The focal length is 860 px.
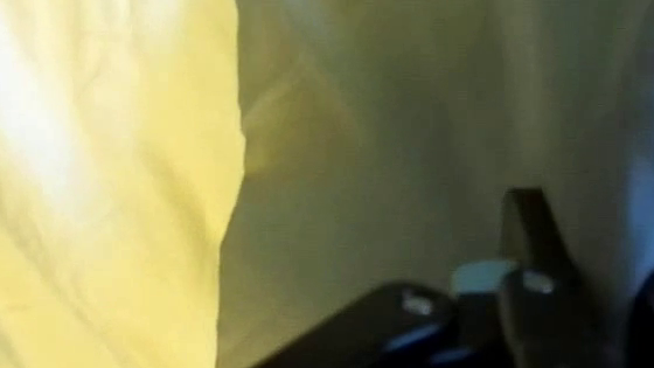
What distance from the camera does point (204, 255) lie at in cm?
34.6

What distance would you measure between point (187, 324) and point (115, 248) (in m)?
0.042

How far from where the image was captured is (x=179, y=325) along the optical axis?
0.356 metres

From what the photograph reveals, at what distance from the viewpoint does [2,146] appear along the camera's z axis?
1.158 feet

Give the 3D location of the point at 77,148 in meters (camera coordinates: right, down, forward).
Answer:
(-0.098, -0.014, 0.350)

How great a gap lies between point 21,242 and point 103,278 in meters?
0.040

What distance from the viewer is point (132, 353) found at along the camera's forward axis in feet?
1.202

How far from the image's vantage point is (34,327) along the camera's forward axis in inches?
15.07

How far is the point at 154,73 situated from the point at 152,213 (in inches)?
2.19

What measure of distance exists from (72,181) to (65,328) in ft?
0.223

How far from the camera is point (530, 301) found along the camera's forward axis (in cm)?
12.0

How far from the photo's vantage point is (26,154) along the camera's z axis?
0.352m

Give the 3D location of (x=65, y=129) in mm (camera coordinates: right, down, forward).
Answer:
(-103, -22, 349)

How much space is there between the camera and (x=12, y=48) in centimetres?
34.7

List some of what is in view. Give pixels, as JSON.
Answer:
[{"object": "held sheet", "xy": [392, 51]}]
